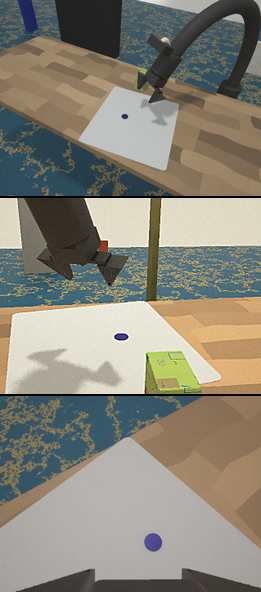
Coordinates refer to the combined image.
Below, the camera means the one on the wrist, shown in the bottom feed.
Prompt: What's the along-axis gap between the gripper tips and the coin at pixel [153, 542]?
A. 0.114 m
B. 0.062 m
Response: A

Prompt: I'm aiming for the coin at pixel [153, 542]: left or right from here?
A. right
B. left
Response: A

